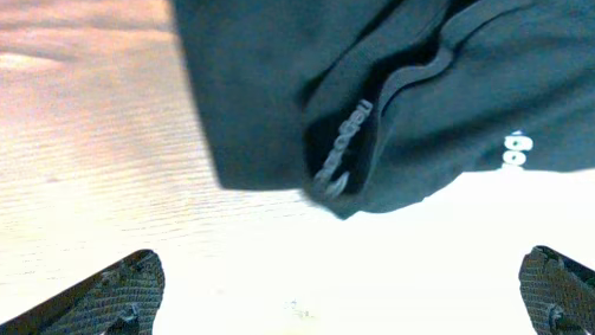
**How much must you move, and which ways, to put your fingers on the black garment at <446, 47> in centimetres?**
right: 5.8, then up: 2.1, then forward: 13.8

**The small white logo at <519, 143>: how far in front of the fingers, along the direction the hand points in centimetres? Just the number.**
13.6

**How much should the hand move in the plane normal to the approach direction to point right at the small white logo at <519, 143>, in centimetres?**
right: 10.9, then down: 3.7

